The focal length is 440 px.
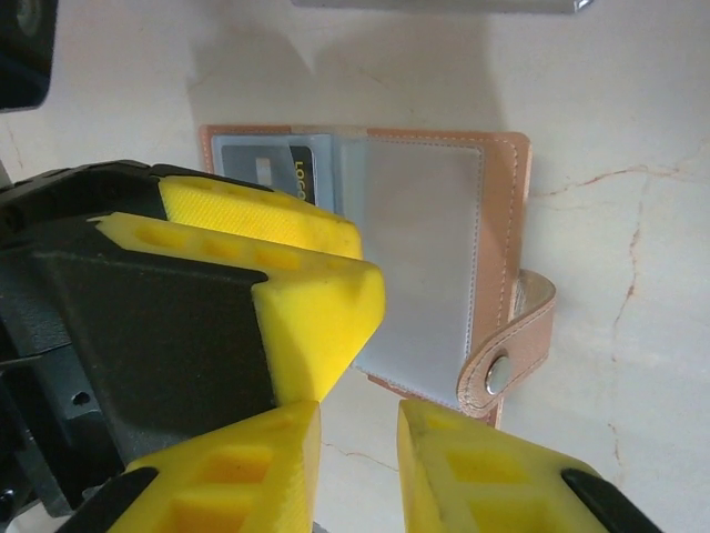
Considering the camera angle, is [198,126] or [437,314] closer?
[437,314]

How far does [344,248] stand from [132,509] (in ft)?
0.314

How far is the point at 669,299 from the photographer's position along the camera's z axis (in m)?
0.120

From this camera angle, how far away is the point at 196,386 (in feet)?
0.272

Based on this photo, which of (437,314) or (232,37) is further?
(232,37)

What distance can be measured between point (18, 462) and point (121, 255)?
0.056 meters

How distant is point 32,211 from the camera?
99mm

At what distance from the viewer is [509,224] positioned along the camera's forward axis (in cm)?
13.7

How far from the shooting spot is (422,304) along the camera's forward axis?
17.0cm

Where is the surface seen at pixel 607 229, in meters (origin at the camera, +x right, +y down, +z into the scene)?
(0.073, -0.011, 0.124)

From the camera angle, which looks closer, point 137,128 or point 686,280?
point 686,280

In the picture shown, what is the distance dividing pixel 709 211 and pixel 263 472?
0.121 metres

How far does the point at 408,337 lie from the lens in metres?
0.178

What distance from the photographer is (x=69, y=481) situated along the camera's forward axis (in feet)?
0.318

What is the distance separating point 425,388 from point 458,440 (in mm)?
112

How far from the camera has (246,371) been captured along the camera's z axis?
0.272ft

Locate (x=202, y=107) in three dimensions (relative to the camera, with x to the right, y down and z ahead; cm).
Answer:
(-7.4, -7.8, 21.2)
